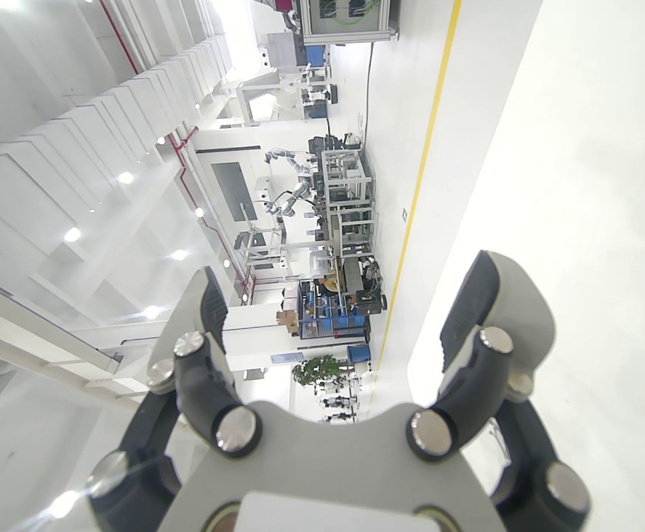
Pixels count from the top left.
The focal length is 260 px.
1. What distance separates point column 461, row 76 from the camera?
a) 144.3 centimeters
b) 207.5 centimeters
a
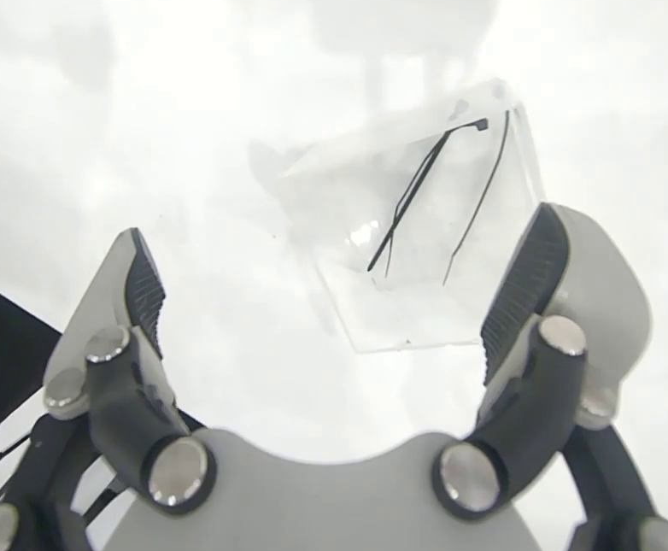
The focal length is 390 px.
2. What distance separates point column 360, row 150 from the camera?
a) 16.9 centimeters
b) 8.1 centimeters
a
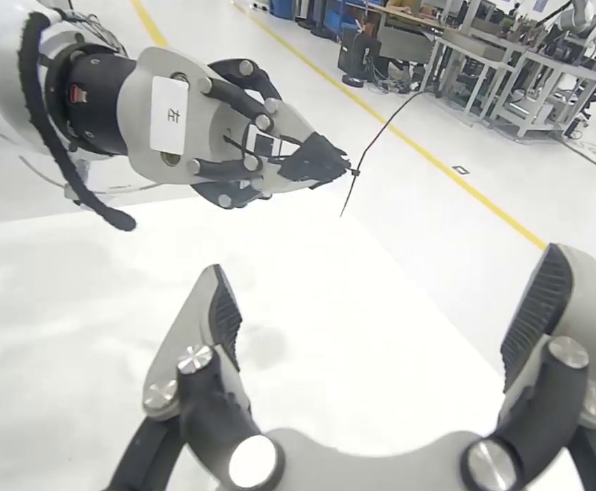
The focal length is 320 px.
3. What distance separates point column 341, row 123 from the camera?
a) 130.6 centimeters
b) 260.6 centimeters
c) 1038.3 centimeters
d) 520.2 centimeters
b
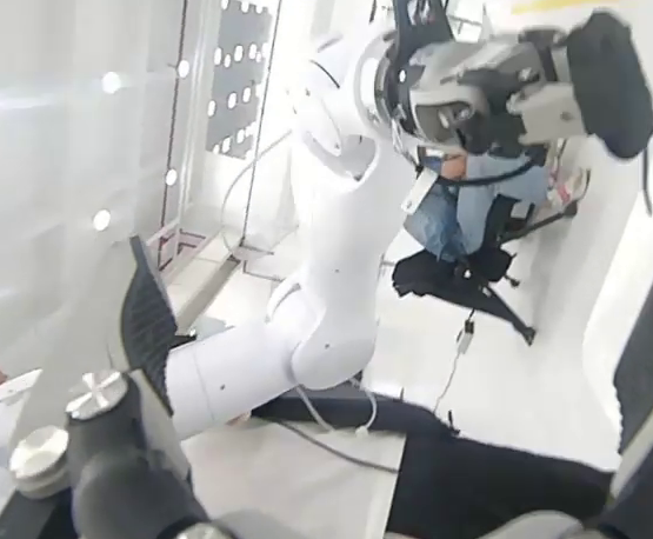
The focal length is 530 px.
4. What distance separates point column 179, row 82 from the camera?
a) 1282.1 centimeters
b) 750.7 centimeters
b
